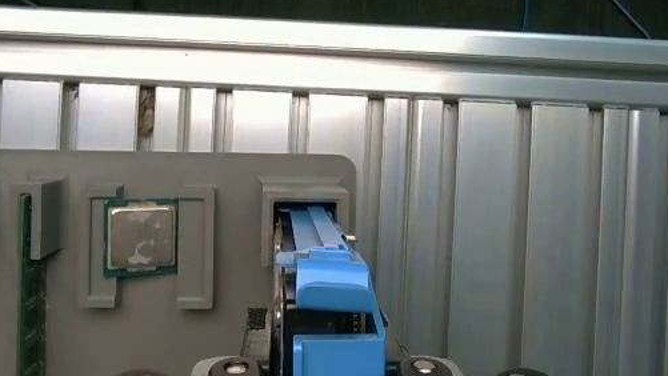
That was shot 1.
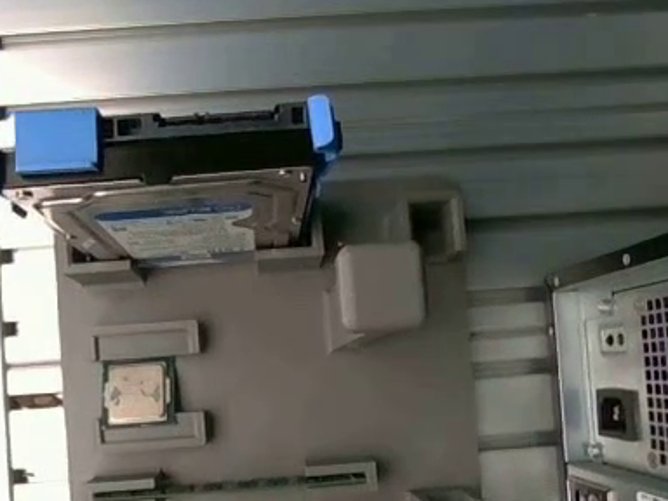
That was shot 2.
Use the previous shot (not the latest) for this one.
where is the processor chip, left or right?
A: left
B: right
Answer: A
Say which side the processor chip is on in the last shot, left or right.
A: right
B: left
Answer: B
